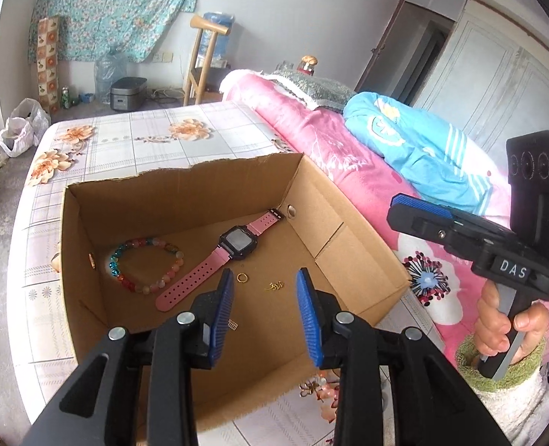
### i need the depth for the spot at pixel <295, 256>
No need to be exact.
34 centimeters

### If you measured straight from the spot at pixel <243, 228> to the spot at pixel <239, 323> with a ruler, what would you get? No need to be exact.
13 centimeters

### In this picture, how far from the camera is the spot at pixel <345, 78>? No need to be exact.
230 centimeters

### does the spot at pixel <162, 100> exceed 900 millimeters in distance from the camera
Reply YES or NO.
YES

